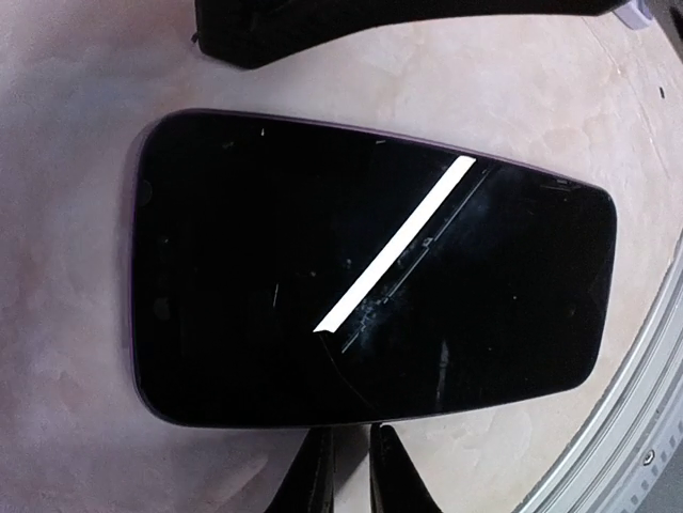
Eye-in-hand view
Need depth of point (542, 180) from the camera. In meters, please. 0.10 meters
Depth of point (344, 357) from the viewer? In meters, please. 0.09 meters
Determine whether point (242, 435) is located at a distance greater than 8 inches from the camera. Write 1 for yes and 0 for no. 0
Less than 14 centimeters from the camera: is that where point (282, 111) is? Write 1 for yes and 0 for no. 1
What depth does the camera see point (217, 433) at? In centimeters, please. 9 centimeters
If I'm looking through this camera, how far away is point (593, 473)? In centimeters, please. 13 centimeters
